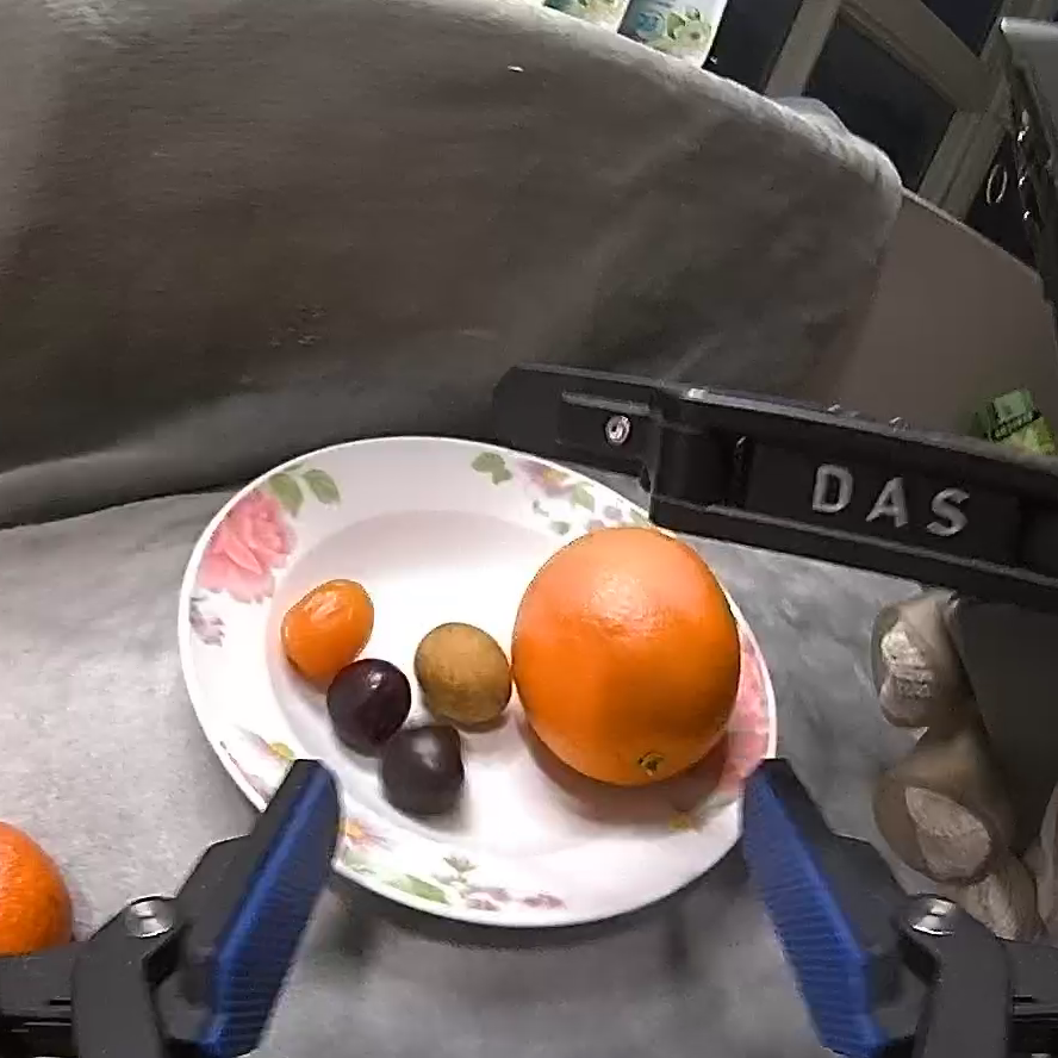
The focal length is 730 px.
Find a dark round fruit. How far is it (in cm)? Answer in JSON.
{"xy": [366, 699], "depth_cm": 18.7}
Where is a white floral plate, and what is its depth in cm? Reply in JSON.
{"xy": [446, 527], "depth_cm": 25.8}
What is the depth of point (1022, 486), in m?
0.08
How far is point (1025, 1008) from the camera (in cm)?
6.3
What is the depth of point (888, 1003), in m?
0.07
